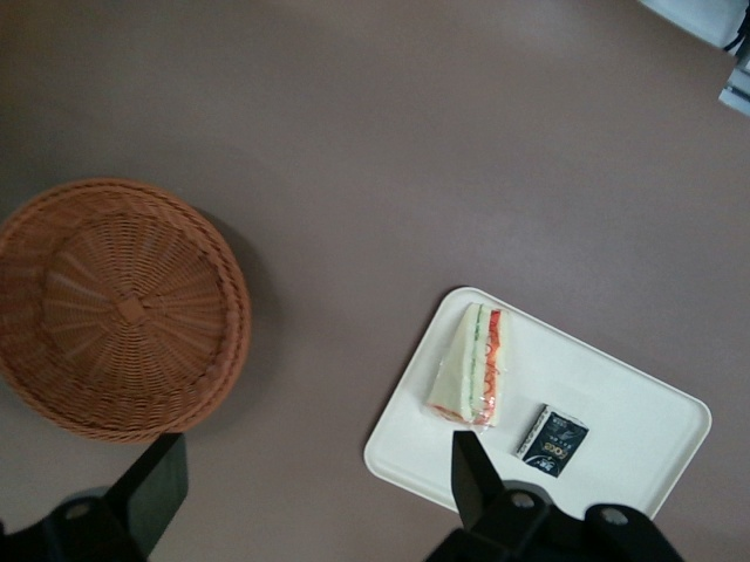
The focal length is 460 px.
1. Panning which way, right or left, would bring the reddish-brown wicker basket at column 118, row 305 through the centre of the view before it exits?
Left
2. Which side edge, left or right, would the small black packet at column 553, row 437 leave the frame through if it took the longest horizontal path out?
Left
